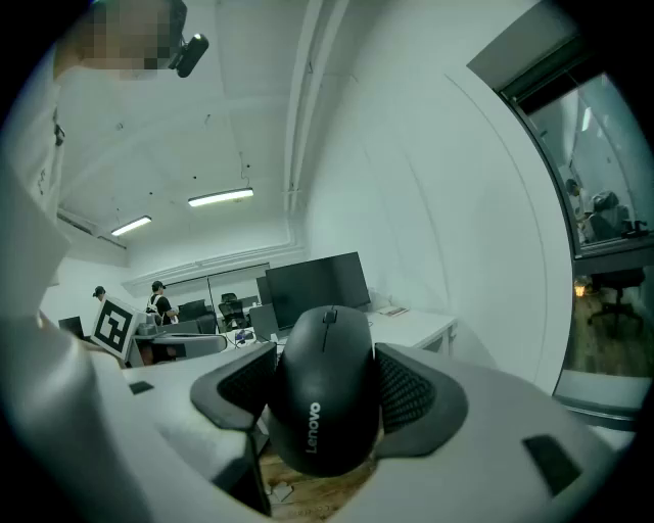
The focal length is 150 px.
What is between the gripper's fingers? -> A black Lenovo computer mouse is between the gripper's two dark fingers.
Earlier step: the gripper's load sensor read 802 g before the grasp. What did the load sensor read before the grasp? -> The load sensor read 802 g before the grasp.
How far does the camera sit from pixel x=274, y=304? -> In camera coordinates, pixel x=274, y=304 has a depth of 815 mm.
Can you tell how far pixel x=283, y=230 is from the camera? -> The depth of pixel x=283, y=230 is 3461 mm.
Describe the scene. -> A gripper holds a dark mouse up close to the camera in a white-walled office. Behind it are a large monitor on a white desk, office chairs and people in the background. Long ceiling lights are on, and a window on the right shows another chair.
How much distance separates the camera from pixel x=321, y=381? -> The camera depth at pixel x=321, y=381 is 76 mm.
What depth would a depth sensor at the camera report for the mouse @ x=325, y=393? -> The distance between the lens and the mouse @ x=325, y=393 is 70 mm.
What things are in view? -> In view are a mouse, a gripper, a monitor, white desks, office chairs, a black-and-white marker, ceiling lights, a window and some people.
